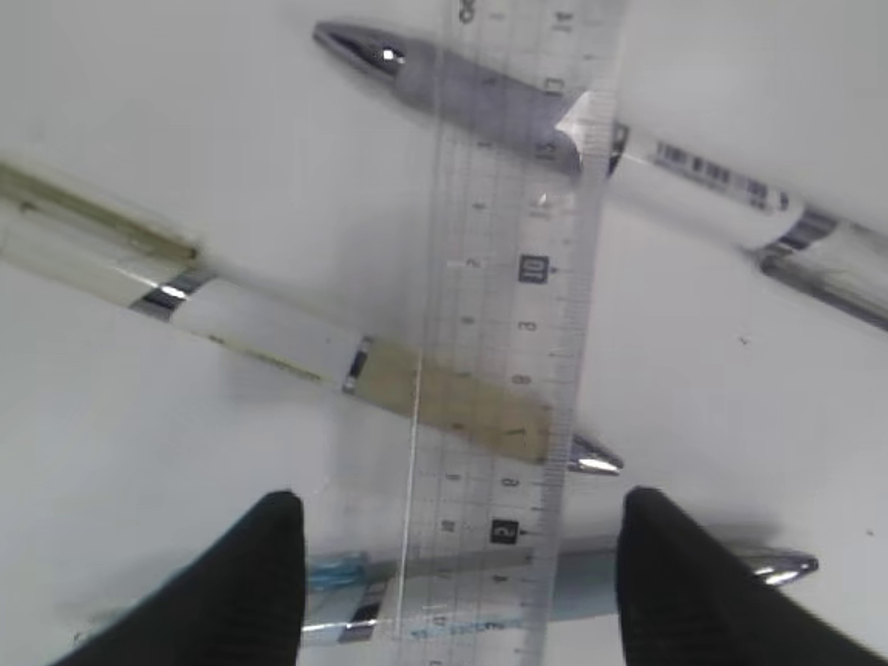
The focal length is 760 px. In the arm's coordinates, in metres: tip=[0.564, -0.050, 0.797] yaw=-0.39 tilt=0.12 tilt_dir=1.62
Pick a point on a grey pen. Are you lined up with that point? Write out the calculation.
Grey pen: pixel (486, 100)
Going straight down, the gripper lands at: (466, 485)
Offset right in the image ≈ 0.002 m
Offset up in the image ≈ 0.068 m
Image right, in the arm's axes = (cos(yaw), sin(yaw)) = (cos(-0.39), sin(-0.39)) = (0.925, -0.380)
Image up, in the arm's axes = (-sin(yaw), cos(yaw)) = (0.380, 0.925)
Move = offset right × image right + offset up × image up = 0.002 × (0.925, -0.380) + 0.068 × (0.380, 0.925) = (0.028, 0.062) m
Target = tip + move = (0.564, -0.050) + (0.028, 0.062) = (0.592, 0.012) m
Distance to move = √(0.028² + 0.062²) = 0.068 m
Lined up (within 0.02 m)? 0.068 ≥ 0.02, so no
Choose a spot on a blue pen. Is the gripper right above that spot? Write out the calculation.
Blue pen: pixel (463, 592)
Going straight down, the gripper lands at: (466, 485)
Offset right in the image ≈ -0.001 m
Offset up in the image ≈ -0.022 m
Image right, in the arm's axes = (cos(yaw), sin(yaw)) = (cos(-0.39), sin(-0.39)) = (0.925, -0.380)
Image up, in the arm's axes = (-sin(yaw), cos(yaw)) = (0.380, 0.925)
Move = offset right × image right + offset up × image up = -0.001 × (0.925, -0.380) + (-0.022) × (0.380, 0.925) = (-0.009, -0.020) m
Target = tip + move = (0.564, -0.050) + (-0.009, -0.020) = (0.555, -0.070) m
Distance to move = √((-0.009)² + (-0.020)²) = 0.022 m
Lined up (within 0.02 m)? 0.022 ≥ 0.02, so no
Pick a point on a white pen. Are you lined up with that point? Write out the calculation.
White pen: pixel (285, 341)
Going straight down, the gripper lands at: (466, 485)
Offset right in the image ≈ -0.032 m
Offset up in the image ≈ 0.028 m
Image right, in the arm's axes = (cos(yaw), sin(yaw)) = (cos(-0.39), sin(-0.39)) = (0.925, -0.380)
Image up, in the arm's axes = (-sin(yaw), cos(yaw)) = (0.380, 0.925)
Move = offset right × image right + offset up × image up = -0.032 × (0.925, -0.380) + 0.028 × (0.380, 0.925) = (-0.019, 0.038) m
Target = tip + move = (0.564, -0.050) + (-0.019, 0.038) = (0.545, -0.012) m
Distance to move = √((-0.019)² + 0.038²) = 0.042 m
Lined up (within 0.02 m)? 0.042 ≥ 0.02, so no
